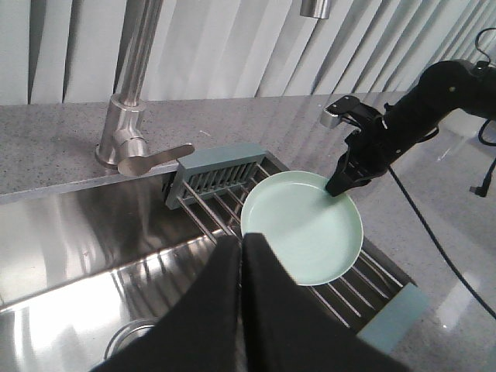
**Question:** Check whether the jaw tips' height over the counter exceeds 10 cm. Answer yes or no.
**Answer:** yes

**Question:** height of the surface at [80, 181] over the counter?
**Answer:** It's 0.0 cm up.

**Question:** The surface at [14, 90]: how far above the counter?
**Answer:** Its height is 2.4 cm.

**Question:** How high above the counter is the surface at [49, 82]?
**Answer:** Its height is 3.6 cm.

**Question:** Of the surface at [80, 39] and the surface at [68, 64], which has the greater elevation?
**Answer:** The surface at [80, 39] is higher.

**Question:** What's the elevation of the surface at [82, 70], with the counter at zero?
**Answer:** Its height is 5.8 cm.

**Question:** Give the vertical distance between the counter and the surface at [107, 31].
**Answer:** It's 12.2 cm up.

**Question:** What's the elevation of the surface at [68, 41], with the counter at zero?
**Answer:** Its height is 9.7 cm.

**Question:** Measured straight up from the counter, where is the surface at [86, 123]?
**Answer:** It's 0.0 cm up.

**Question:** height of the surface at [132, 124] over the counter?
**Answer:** It's 6.9 cm up.

